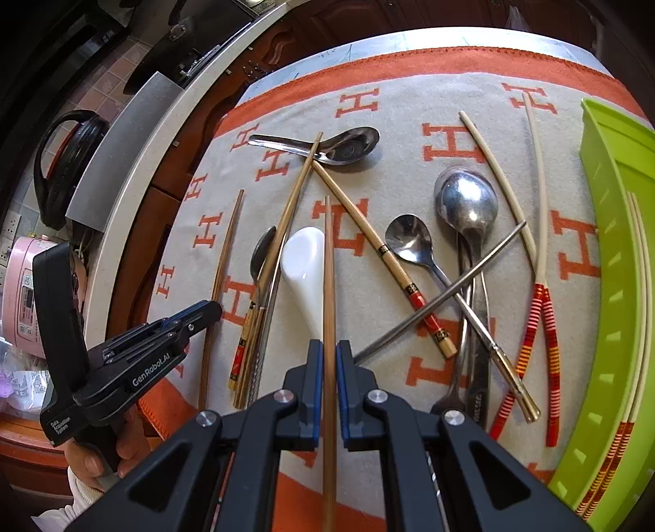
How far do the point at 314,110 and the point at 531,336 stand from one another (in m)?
0.291

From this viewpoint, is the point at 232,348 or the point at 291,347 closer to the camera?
the point at 291,347

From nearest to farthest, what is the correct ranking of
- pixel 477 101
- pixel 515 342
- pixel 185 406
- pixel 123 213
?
pixel 515 342, pixel 477 101, pixel 185 406, pixel 123 213

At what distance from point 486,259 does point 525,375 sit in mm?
68

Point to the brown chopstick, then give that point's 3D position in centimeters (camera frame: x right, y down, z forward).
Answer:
(328,327), at (0.0, 2.4, 12.9)

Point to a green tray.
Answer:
(605, 172)

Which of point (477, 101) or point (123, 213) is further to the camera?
point (123, 213)

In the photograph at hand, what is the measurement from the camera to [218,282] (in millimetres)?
226

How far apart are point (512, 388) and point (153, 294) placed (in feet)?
1.375

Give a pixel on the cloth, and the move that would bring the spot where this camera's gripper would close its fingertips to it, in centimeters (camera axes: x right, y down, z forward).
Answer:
(409, 107), offset (7.2, -19.3, 4.6)

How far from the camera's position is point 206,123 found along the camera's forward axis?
400 millimetres

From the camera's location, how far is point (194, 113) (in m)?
0.365

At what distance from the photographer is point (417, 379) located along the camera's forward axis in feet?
0.412

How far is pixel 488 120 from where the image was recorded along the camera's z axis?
137 millimetres

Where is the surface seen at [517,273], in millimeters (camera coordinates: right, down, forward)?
(106, -5, 112)

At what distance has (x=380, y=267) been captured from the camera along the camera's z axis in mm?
155

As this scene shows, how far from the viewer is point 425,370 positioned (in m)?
0.125

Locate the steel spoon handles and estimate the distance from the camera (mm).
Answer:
[480, 368], 106 mm

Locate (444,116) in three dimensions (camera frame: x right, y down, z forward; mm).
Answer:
(96, -137, 157)

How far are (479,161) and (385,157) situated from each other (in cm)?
7.2

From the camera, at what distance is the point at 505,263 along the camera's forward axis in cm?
11.7
